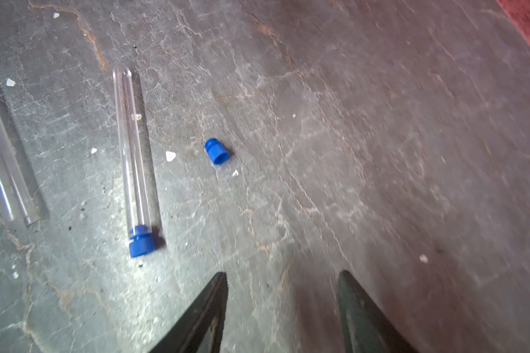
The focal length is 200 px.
Is the blue stopper at column 218, row 155 at a distance of less than 20cm from the tips of the gripper fingers?
Yes
Does reaching the test tube at column 142, row 243 mean moving the hand left or right?
The answer is left.
Estimate how far from the lens the test tube at column 142, row 243 is. Give it in centimeters. A rough figure will do.
The depth is 14cm.
